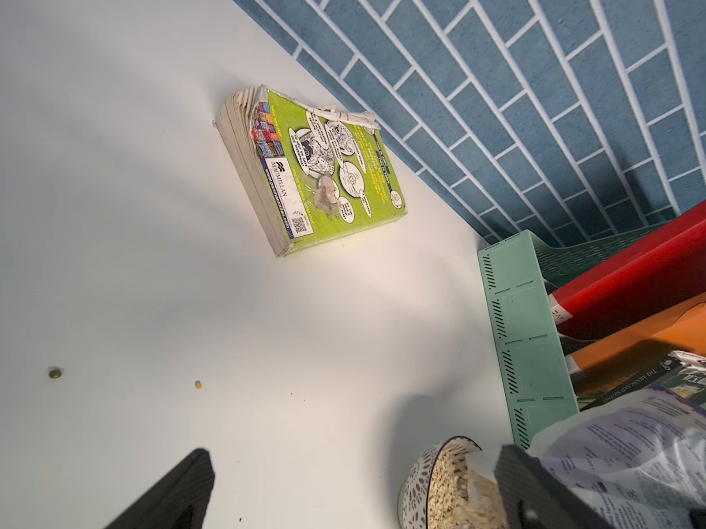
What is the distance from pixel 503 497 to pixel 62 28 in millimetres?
352

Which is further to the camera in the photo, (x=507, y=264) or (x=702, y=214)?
(x=507, y=264)

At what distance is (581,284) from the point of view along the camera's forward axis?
16.05 inches

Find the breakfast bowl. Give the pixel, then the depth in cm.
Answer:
[413,486], 23.5 cm

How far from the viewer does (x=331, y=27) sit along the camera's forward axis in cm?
36.8

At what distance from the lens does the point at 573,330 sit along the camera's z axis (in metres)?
0.456

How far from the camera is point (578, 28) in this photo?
336 mm

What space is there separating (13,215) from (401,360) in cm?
30.6

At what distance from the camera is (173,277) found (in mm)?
202

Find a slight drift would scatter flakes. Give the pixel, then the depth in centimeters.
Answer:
(445,476), 24.0 centimeters

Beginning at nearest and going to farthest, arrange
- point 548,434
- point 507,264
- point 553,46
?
point 548,434
point 553,46
point 507,264

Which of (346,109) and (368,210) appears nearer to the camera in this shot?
(368,210)

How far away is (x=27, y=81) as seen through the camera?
0.627 feet

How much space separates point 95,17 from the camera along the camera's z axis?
0.234 meters

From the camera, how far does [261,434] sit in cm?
20.2

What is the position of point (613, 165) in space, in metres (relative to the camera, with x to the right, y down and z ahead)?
(0.390, -0.138, 0.452)

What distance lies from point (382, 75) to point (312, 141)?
0.185 m

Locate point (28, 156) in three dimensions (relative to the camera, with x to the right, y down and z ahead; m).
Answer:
(-0.187, -0.058, 0.177)

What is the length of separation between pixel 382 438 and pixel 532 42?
0.433 m
